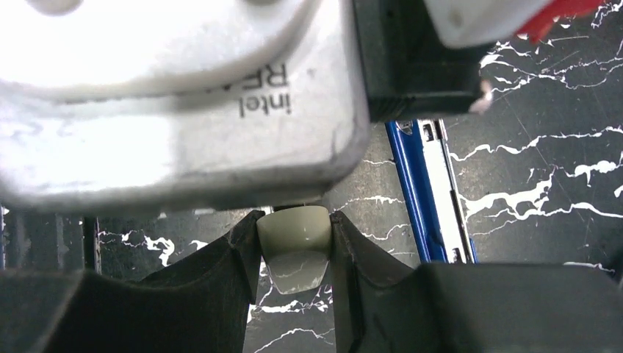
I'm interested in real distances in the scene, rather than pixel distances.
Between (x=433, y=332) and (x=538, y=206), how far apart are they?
0.238m

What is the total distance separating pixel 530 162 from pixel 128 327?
0.258 meters

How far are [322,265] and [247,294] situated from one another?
1.32 inches

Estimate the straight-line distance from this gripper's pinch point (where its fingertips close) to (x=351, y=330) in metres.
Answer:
0.077

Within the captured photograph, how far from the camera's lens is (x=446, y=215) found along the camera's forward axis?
0.198m

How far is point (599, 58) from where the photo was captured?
22.5 centimetres

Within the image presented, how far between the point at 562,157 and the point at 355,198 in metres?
0.150

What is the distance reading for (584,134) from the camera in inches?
8.83

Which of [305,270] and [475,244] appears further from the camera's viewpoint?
[475,244]

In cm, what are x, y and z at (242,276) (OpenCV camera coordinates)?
(-2.2, 3.1, 10.2)

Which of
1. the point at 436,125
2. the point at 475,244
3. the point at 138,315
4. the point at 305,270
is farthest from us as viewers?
the point at 475,244

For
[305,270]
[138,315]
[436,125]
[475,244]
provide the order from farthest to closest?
[475,244] → [436,125] → [305,270] → [138,315]

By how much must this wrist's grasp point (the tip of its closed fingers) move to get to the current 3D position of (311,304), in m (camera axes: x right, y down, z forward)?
(0.007, 0.071, 0.077)

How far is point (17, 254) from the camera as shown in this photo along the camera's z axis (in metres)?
0.235

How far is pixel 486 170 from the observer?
22.5cm

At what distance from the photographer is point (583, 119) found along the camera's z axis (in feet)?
0.736

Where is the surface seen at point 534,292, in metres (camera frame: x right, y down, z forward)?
(0.023, 0.012, 0.032)

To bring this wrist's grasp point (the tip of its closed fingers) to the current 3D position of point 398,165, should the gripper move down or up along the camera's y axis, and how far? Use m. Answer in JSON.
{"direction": "up", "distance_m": 0.027}

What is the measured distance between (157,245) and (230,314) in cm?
17.0

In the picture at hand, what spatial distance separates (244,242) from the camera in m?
0.105

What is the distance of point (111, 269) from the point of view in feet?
0.759

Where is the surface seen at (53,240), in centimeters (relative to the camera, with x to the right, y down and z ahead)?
(-19.3, 4.5, 23.5)

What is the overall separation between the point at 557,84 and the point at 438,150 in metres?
0.112

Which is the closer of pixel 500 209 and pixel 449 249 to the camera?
pixel 449 249

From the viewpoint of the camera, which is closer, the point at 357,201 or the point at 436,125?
the point at 436,125

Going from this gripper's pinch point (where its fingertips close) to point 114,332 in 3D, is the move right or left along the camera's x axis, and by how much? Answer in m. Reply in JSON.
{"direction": "left", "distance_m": 0.018}

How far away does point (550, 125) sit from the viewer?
225 mm
